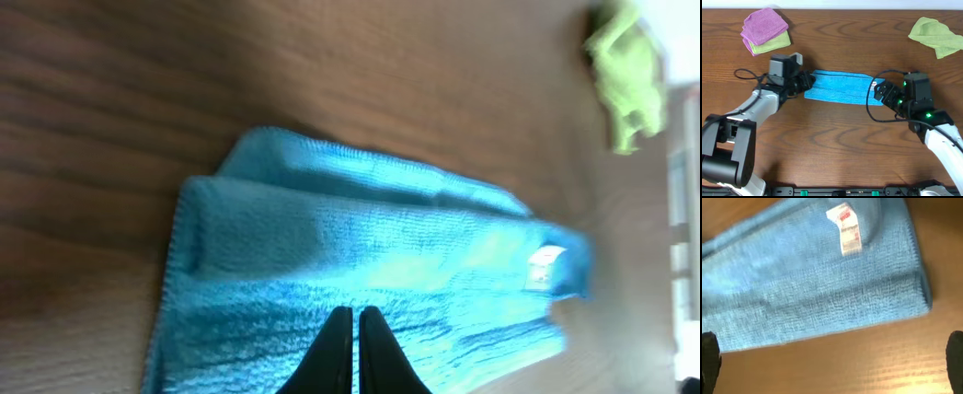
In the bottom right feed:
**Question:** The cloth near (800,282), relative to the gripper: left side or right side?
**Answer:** From what I can see, left.

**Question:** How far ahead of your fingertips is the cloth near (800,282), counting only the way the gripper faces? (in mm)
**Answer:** Estimated 121 mm.

